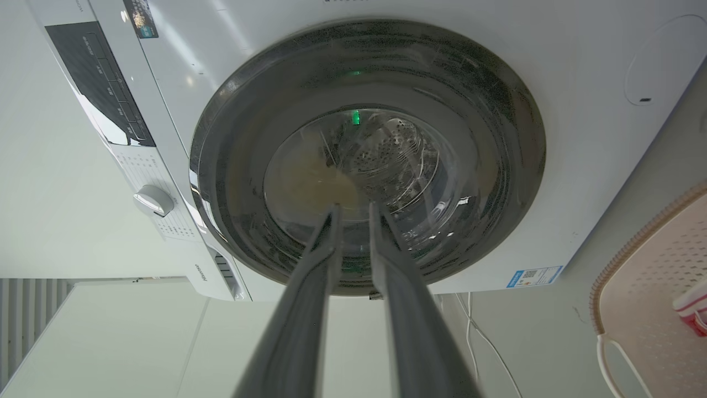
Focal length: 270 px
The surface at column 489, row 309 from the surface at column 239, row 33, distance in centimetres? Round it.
~109 cm
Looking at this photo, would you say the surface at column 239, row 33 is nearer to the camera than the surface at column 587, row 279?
Yes.
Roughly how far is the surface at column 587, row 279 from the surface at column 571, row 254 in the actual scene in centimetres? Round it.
Roughly 6 cm in a straight line.
